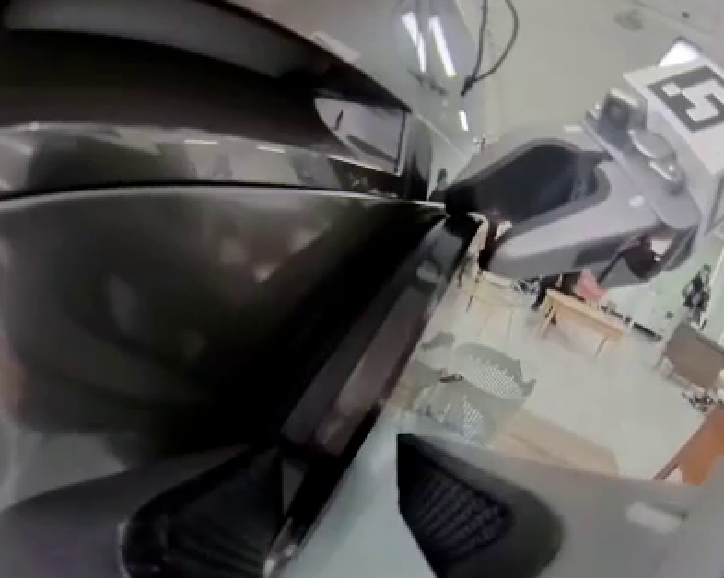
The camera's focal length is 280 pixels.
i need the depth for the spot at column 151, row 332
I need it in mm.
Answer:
I'd estimate 55 millimetres.
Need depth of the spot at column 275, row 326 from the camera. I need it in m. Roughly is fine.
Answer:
Around 0.10 metres.
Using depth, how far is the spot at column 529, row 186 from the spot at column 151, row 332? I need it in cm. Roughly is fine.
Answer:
Around 22 centimetres.
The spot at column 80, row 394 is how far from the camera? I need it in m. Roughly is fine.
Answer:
0.04 metres or so.
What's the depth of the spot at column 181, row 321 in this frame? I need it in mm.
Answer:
It's roughly 61 millimetres from the lens.
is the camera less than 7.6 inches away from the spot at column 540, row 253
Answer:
Yes
